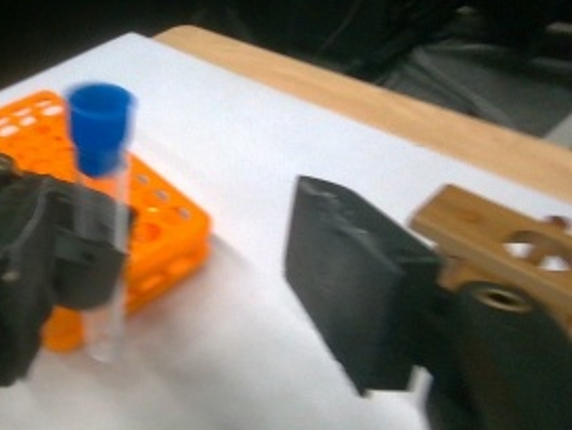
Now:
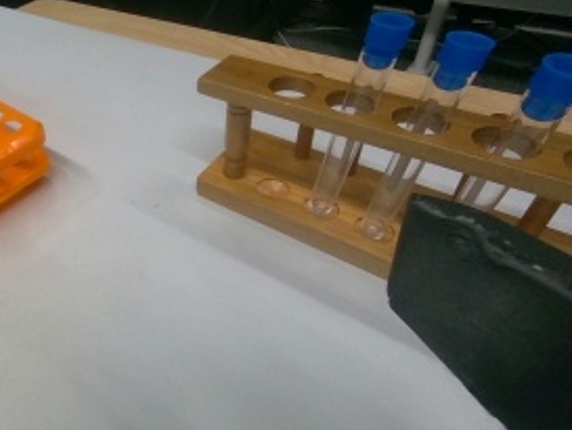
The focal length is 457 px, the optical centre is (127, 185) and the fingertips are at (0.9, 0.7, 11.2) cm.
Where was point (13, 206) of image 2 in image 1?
[169, 296]
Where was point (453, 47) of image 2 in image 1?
out of view
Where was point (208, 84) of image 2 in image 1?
[422, 225]
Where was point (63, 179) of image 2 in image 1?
[219, 267]
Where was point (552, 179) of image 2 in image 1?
out of view
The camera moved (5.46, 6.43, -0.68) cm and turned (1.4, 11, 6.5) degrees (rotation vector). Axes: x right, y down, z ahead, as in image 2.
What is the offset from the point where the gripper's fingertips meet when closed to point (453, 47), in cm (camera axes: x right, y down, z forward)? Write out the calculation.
In image 1: out of view, so can't triangulate
Estimated depth ≈ 17.3 cm
Right of the camera ≈ 12.5 cm
Down from the camera ≈ -5.3 cm
Offset = (right, down, depth) − fingertips = (12.5, -5.3, 17.3) − (0.9, 0.7, 11.2) = (11.6, -6.0, 6.1) cm
Is that point where the fingertips would close? no
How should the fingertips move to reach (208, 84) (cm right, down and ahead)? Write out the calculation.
In image 1: (422, 225)
Lens distortion: small
Corrected for the turn = (422, 225) rotated by (-1.4, -11, -6.5) degrees = (314, 206)
Parallax in y = 206 − 84 = 122 px
Pixels from centre = 206 − 185 = 21 px
Depth = (focal length × move down − pixels from centre × move ahead) ÷ parallax = (457 × 6.43 − 21 × (-0.68)) ÷ 122 = (2938.51 − (-14.28)) ÷ 122 = 2952.79 ÷ 122 = 24.2 cm
Right of the camera = (x − centre x) × depth ÷ focal length = (208 − 127) × 24.2 ÷ 457 = 4.3 cm
Down from the camera = (y − centre y) × depth ÷ focal length = (84 − 185) × 24.2 ÷ 457 = -5.3 cm
Offset = (right, down, depth) − fingertips = (4.3, -5.3, 24.2) − (0.9, 0.7, 11.2) = (3.4, -6.0, 13.0) cm
Is that point where the fingertips would close? no
